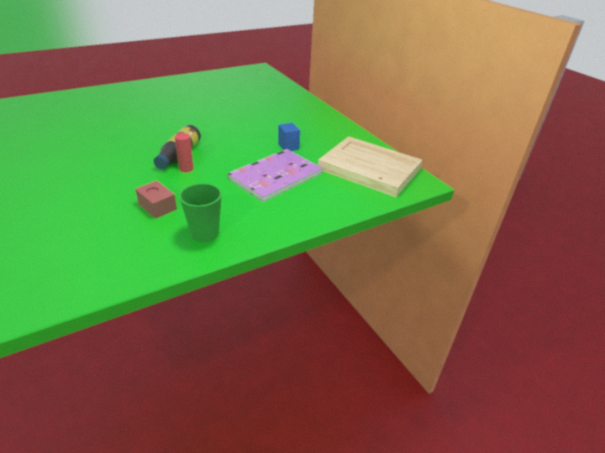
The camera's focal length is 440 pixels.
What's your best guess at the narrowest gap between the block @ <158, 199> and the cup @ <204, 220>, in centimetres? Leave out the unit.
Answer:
6.6
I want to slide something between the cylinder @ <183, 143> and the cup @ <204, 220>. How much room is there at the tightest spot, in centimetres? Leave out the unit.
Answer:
18.4
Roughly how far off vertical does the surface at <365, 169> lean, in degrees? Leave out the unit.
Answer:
90
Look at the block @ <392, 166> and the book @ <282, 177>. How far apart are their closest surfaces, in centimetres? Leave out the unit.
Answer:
0.6
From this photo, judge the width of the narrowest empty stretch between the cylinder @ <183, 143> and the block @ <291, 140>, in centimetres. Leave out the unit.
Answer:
21.5
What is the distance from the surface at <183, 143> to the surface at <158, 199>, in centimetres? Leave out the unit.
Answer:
15.9
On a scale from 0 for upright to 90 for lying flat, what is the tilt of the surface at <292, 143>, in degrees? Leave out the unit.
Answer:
0
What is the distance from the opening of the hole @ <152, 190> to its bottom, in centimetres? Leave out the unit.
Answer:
0.4
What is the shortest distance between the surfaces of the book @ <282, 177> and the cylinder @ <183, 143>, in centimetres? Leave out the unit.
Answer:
8.3
